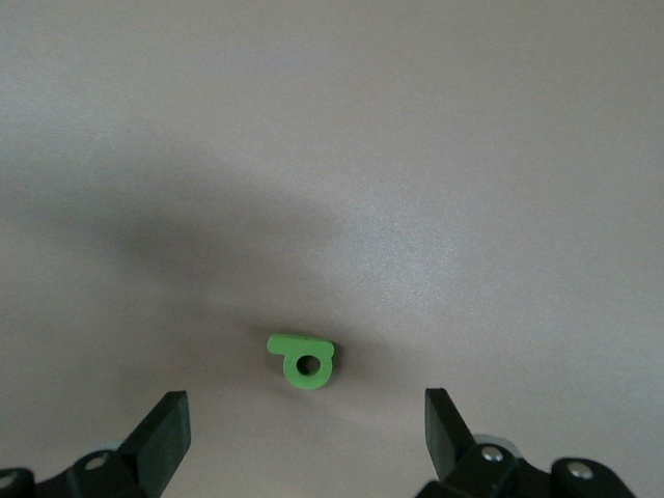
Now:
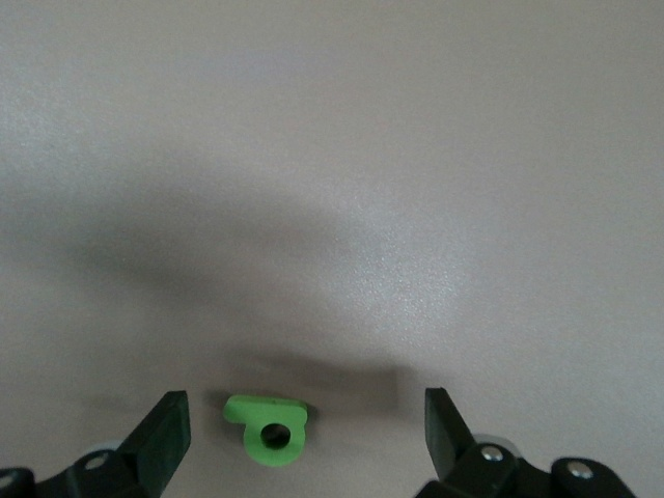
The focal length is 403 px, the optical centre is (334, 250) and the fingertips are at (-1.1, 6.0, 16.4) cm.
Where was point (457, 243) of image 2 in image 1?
[450, 233]
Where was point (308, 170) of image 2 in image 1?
[311, 165]
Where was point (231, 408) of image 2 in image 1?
[273, 342]
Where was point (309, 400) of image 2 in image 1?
[335, 339]
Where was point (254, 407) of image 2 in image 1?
[291, 342]
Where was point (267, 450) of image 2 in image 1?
[301, 376]
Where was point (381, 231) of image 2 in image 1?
[380, 222]
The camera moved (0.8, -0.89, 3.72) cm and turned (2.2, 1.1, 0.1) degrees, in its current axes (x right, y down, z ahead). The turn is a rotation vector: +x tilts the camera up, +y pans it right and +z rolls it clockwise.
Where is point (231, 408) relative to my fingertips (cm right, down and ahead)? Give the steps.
In image 1: (273, 342)
Lens distortion: small
With the camera's turn undone = (273, 342) rotated by (-2.2, -1.1, -0.1) degrees = (265, 359)
Parallax in y = 359 − 408 = -49 px
Pixels from centre = 359 − 250 = 109 px
Depth = (focal length × move down − pixels from centre × move ahead) / parallax = (403 × (-0.89) − 109 × 3.72) / (-49) = (-358.67 − 405.48) / (-49) = -764.15 / (-49) = 15.6 cm
Right of the camera = (x − centre x) × depth / focal length = (231 − 334) × 15.6 / 403 = -4.0 cm
Down from the camera = (y − centre y) × depth / focal length = (408 − 250) × 15.6 / 403 = 6.1 cm
Offset = (right, down, depth) − fingertips = (-4.0, 6.1, 15.6) − (-1.1, 6.0, 16.4) = (-2.9, 0.1, -0.8) cm
Would the fingertips close on that exact spot? maybe
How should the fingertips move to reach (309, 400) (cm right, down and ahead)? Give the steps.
In image 1: (335, 339)
Lens distortion: small
With the camera's turn undone = (335, 339) rotated by (-2.2, -1.1, -0.1) degrees = (327, 355)
Parallax in y = 355 − 400 = -45 px
Pixels from centre = 355 − 250 = 105 px
Depth = (focal length × move down − pixels from centre × move ahead) / parallax = (403 × (-0.89) − 105 × 3.72) / (-45) = (-358.67 − 390.6) / (-45) = -749.27 / (-45) = 16.7 cm
Right of the camera = (x − centre x) × depth / focal length = (309 − 334) × 16.7 / 403 = -1.0 cm
Down from the camera = (y − centre y) × depth / focal length = (400 − 250) × 16.7 / 403 = 6.2 cm
Offset = (right, down, depth) − fingertips = (-1.0, 6.2, 16.7) − (-1.1, 6.0, 16.4) = (0.1, 0.2, 0.3) cm
Would the fingertips close on that exact spot? yes
